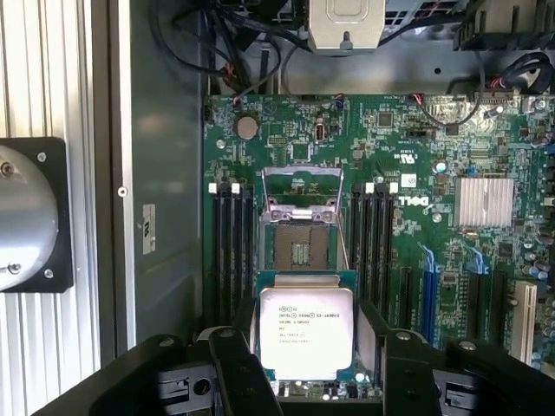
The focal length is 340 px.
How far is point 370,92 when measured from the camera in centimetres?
31.0

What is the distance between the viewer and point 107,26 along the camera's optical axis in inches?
6.22

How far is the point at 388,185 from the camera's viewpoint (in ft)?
0.942

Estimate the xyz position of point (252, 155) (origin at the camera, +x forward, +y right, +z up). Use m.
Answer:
(0.309, -0.022, 0.051)

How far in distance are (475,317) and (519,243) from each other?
0.076 metres

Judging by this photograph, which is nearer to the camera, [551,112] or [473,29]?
[473,29]

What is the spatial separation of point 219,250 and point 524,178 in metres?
0.275

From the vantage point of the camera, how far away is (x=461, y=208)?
288 mm

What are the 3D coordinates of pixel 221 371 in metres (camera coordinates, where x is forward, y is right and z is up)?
(0.084, -0.014, -0.040)

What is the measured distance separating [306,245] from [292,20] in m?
0.191

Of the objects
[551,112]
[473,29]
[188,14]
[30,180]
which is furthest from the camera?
[30,180]

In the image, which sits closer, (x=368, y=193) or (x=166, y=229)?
(x=166, y=229)

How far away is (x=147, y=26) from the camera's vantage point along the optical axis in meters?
0.199

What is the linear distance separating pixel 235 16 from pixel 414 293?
0.906ft

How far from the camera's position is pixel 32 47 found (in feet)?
1.111

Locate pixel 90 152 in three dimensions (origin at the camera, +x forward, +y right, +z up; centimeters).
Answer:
(34.5, -19.0, 6.1)

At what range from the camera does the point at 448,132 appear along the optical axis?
29.4cm

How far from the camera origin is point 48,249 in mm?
340

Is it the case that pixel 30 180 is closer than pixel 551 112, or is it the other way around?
pixel 551 112

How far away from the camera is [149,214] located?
0.687 ft

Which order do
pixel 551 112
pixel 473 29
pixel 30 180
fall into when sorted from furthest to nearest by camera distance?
pixel 30 180 > pixel 551 112 > pixel 473 29

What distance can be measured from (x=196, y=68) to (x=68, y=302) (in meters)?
0.284

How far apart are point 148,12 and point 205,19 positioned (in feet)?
0.380
